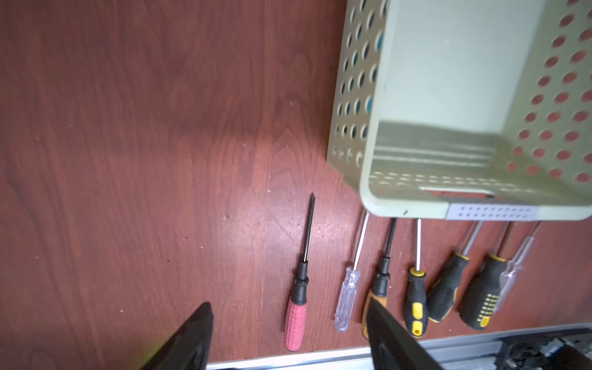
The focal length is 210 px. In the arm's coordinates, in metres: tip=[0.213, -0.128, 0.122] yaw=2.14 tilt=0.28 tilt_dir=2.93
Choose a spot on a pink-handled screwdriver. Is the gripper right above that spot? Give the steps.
Pink-handled screwdriver: at (297, 305)
Where the gripper would land: (270, 211)
Gap right in the image: about 0.024 m
Gap up in the image: about -0.098 m
Image right, in the arm's axes = (cos(yaw), sin(yaw)) = (cos(2.14), sin(2.14)) = (-0.539, 0.842)
Image up, in the arm's axes = (-sin(yaw), cos(yaw)) = (-0.842, -0.539)
Move = gap right * image right + gap up * image up = 0.024 * (-0.539, 0.842) + (-0.098) * (-0.842, -0.539) = (0.070, 0.073) m
New position = tip + move = (0.213, -0.128) + (0.070, 0.073) = (0.283, -0.055) m
Distance to move = sqrt(0.070^2 + 0.073^2) = 0.101 m
Lined up (within 0.02 m)? 0.101 >= 0.02, so no
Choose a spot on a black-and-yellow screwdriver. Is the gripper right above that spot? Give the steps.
Black-and-yellow screwdriver: at (379, 287)
Where the gripper would land: (270, 211)
Gap right in the image: about 0.118 m
Gap up in the image: about -0.090 m
Image right, in the arm's axes = (cos(yaw), sin(yaw)) = (cos(2.14), sin(2.14)) = (-0.539, 0.842)
Image up, in the arm's axes = (-sin(yaw), cos(yaw)) = (-0.842, -0.539)
Move = gap right * image right + gap up * image up = 0.118 * (-0.539, 0.842) + (-0.090) * (-0.842, -0.539) = (0.012, 0.148) m
New position = tip + move = (0.213, -0.128) + (0.012, 0.148) = (0.225, 0.020) m
Distance to move = sqrt(0.012^2 + 0.148^2) = 0.148 m
Lined up (within 0.02 m)? 0.148 >= 0.02, so no
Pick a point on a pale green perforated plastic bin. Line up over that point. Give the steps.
Pale green perforated plastic bin: at (463, 105)
Where the gripper would land: (270, 211)
Gap right in the image: about 0.191 m
Gap up in the image: about 0.090 m
Image right, in the arm's axes = (cos(yaw), sin(yaw)) = (cos(2.14), sin(2.14)) = (-0.539, 0.842)
Image up, in the arm's axes = (-sin(yaw), cos(yaw)) = (-0.842, -0.539)
Move = gap right * image right + gap up * image up = 0.191 * (-0.539, 0.842) + 0.090 * (-0.842, -0.539) = (-0.179, 0.112) m
New position = tip + move = (0.213, -0.128) + (-0.179, 0.112) = (0.034, -0.016) m
Distance to move = sqrt((-0.179)^2 + 0.112^2) = 0.211 m
Lined up already (within 0.02 m)? 0.211 >= 0.02, so no
